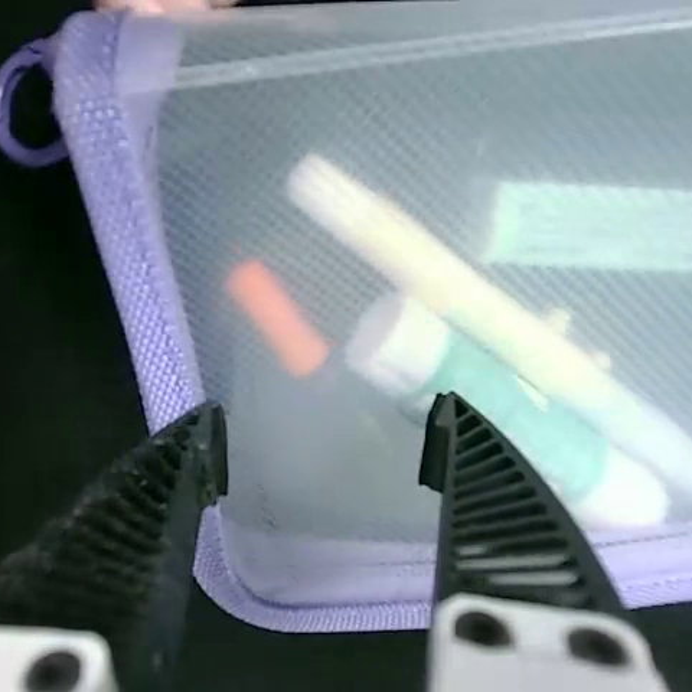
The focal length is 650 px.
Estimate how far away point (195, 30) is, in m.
0.124
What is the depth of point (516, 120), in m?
0.134
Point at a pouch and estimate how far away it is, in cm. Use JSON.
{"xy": [258, 188], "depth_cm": 13.5}
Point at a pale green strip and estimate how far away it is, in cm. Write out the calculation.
Position in the image: (619, 227)
Endpoints: (613, 269), (617, 186)
Size in the image = sqrt((617 - 613)^2 + (269 - 186)^2) = 83 px
Real size: about 1.8 cm
Distance from the camera = focal length * real size / size in the image = 650 * 1.8 / 83 = 14.1 cm
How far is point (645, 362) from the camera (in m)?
0.154
